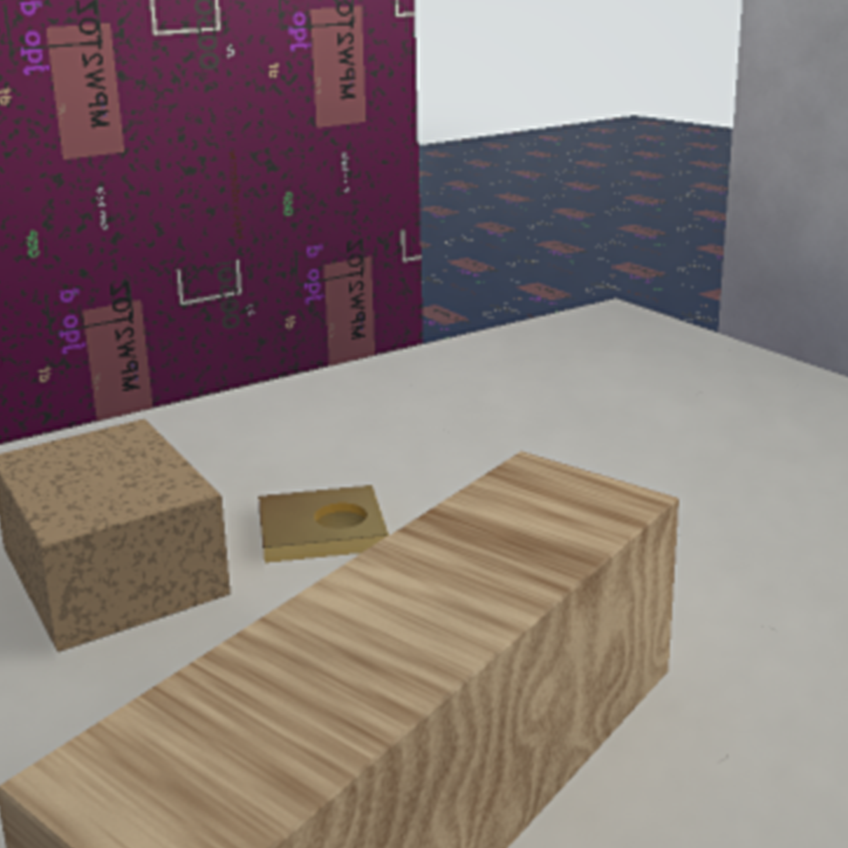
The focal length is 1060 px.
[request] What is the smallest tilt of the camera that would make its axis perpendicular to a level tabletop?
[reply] 66 degrees.
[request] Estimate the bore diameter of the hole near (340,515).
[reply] 27 millimetres.
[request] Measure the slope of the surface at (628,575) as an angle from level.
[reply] 90 degrees.
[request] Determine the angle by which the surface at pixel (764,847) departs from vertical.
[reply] 90 degrees.
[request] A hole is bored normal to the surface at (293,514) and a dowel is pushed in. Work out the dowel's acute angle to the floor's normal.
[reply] 0 degrees.
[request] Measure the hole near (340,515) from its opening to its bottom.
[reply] 5 millimetres.
